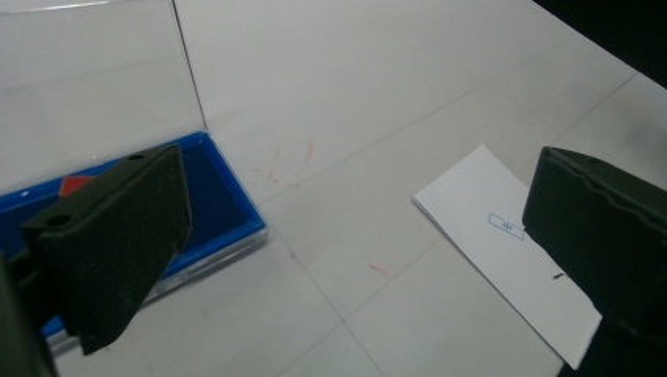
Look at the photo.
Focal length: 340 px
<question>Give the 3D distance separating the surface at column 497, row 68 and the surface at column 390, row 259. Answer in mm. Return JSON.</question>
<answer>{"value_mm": 293}</answer>
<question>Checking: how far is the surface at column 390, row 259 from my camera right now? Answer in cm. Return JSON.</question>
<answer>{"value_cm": 23.2}</answer>
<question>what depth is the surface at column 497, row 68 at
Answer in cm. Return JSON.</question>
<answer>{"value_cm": 39.5}</answer>
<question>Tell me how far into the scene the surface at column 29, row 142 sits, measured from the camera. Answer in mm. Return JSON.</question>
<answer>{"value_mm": 218}</answer>
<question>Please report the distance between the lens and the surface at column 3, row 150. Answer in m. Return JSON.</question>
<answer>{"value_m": 0.211}</answer>
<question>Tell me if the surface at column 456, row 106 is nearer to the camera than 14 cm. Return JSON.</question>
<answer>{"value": false}</answer>
